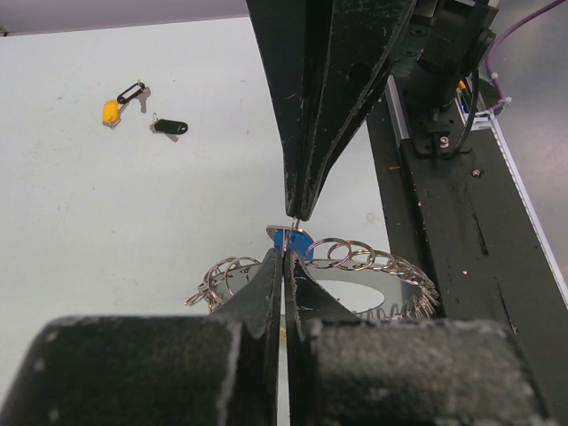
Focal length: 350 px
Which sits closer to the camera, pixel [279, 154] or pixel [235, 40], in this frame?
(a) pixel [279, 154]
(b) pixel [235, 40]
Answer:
(a) pixel [279, 154]
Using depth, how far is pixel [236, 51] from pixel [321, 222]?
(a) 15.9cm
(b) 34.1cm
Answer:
(b) 34.1cm
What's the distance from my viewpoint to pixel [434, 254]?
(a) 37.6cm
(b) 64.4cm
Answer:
(a) 37.6cm
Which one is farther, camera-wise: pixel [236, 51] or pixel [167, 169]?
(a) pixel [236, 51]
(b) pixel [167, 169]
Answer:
(a) pixel [236, 51]
